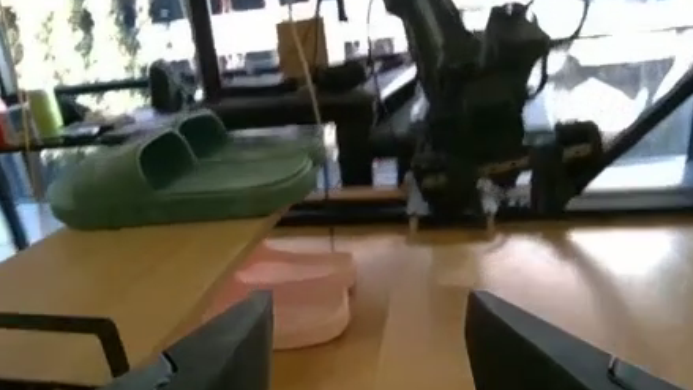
The range from the camera to pixel 109,40 is 2.85 metres.
The camera sees pixel 84,248 at a depth of 0.41 metres.
The straight-line distance between pixel 84,248 and pixel 109,40 is 2.84 metres.
Seen from the camera, of pixel 381,65 and pixel 33,71 the further one is pixel 33,71.
Between pixel 523,362 and pixel 198,169, the one closer to the camera is pixel 523,362.
Pixel 523,362 lies at a distance from pixel 33,71 of about 3.51 metres.
Going straight from pixel 70,114 to pixel 198,169 covers 2.34 metres.
The scene depth at pixel 70,114 is 2.46 metres.
